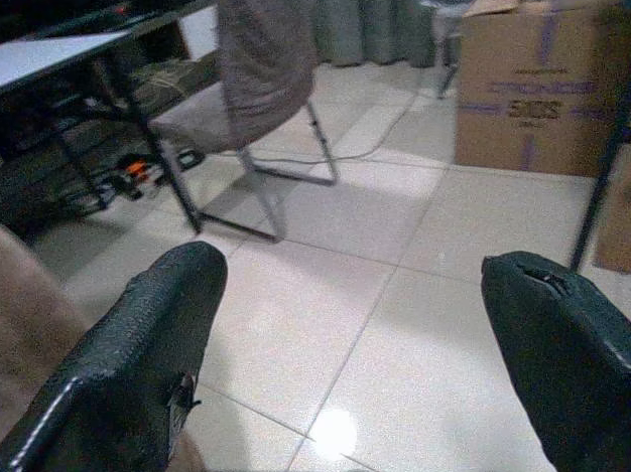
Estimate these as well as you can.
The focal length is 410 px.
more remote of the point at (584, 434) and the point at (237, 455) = The point at (237, 455).
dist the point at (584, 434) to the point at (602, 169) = 0.82 meters.
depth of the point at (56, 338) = 0.55 meters.
